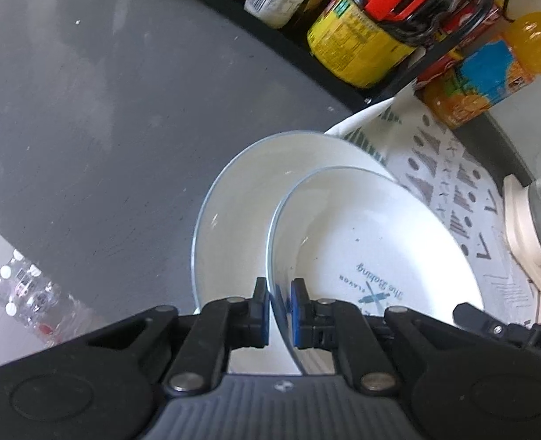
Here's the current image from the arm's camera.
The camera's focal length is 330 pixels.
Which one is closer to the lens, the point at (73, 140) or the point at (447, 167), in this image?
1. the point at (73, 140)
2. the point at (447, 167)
1.
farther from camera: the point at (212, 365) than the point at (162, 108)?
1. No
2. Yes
1.
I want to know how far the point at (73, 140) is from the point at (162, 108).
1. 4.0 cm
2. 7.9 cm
2.
